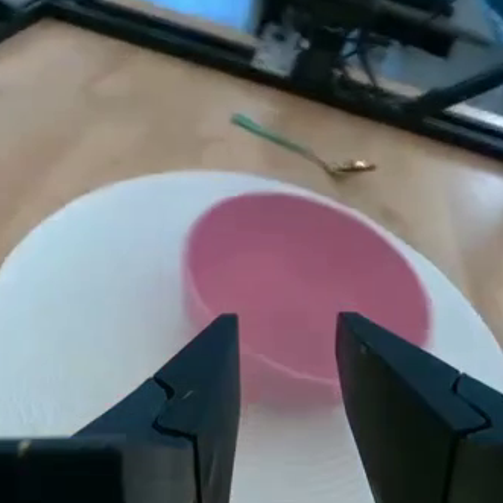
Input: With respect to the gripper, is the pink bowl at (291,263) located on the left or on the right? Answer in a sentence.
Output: Aligning the TCP with the pink bowl at (291,263) requires a shift to the right.
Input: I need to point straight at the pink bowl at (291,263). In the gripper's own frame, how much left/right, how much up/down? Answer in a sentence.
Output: The alignment correction needed for the pink bowl at (291,263) in gripper coordinates is 25 millimetres right and 75 millimetres down.
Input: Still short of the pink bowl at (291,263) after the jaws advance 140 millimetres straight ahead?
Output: yes
